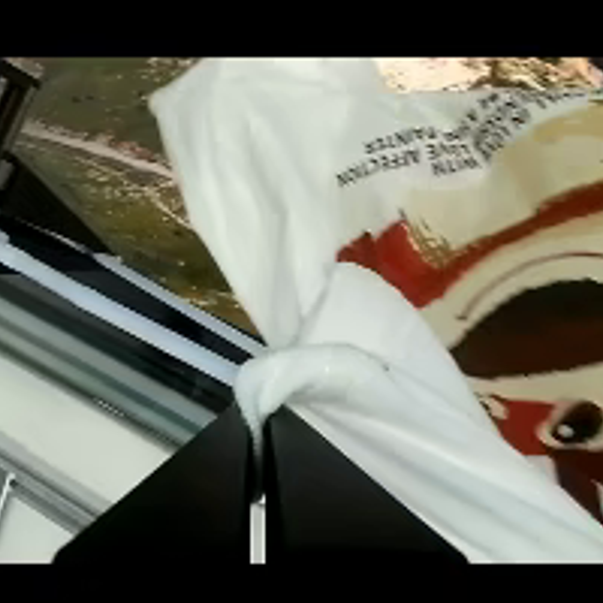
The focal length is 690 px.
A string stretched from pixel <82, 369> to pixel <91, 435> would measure 0.054 meters.
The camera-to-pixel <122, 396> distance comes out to 0.526 meters.
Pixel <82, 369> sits 0.537 meters from the camera.
